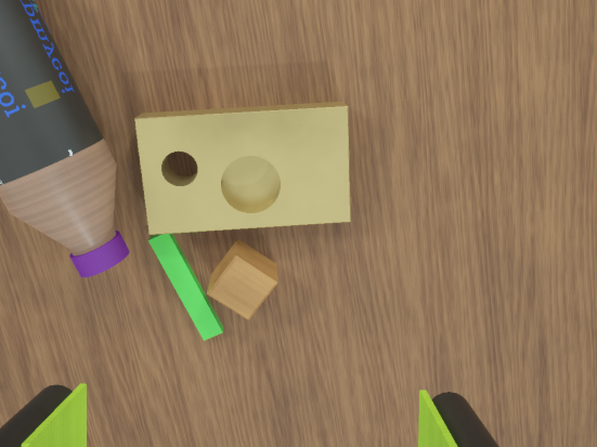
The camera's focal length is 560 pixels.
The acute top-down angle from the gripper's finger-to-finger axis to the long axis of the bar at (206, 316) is 65 degrees.
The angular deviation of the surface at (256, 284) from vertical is 90 degrees.
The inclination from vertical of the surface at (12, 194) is 62 degrees.
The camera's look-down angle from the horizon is 71 degrees.
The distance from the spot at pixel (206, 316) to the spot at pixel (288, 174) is 112 mm.
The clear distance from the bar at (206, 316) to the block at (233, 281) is 9 mm.
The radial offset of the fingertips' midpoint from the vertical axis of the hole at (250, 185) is 5 mm.
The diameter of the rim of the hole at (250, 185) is 34 mm.
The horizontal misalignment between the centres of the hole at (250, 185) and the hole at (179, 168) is 41 mm.
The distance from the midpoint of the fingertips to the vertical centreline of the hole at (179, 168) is 46 mm.
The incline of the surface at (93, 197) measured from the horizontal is 54 degrees.
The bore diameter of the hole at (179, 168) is 21 mm.
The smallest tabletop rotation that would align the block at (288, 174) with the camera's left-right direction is 3 degrees.
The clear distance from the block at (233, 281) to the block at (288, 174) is 14 mm.
